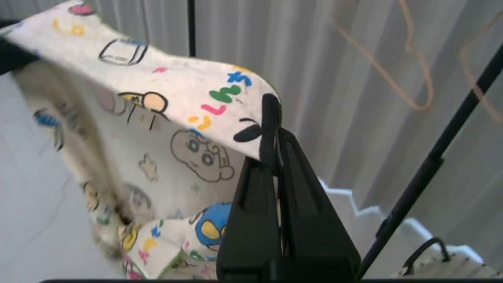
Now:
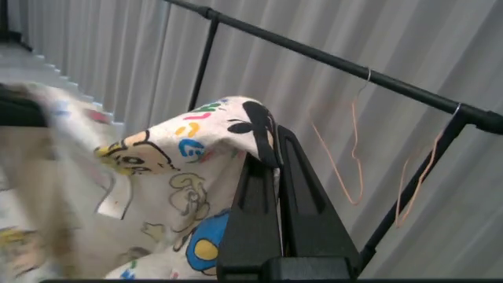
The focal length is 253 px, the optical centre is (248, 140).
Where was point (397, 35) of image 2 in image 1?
out of view
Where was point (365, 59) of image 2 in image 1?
out of view
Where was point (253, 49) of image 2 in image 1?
out of view
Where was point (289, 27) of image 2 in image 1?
out of view
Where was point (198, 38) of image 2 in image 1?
out of view
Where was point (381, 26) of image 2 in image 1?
out of view
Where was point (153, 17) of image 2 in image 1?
out of view
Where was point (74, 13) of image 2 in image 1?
out of view
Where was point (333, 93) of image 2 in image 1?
out of view
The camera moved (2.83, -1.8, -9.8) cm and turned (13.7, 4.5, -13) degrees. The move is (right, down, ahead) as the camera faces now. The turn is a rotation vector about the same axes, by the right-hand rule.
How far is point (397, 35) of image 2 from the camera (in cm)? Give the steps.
Same point in image 1: out of view, so can't triangulate
Depth by eye ≈ 101.5 cm
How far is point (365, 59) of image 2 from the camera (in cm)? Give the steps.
Same point in image 1: out of view, so can't triangulate
Depth by eye ≈ 109.4 cm
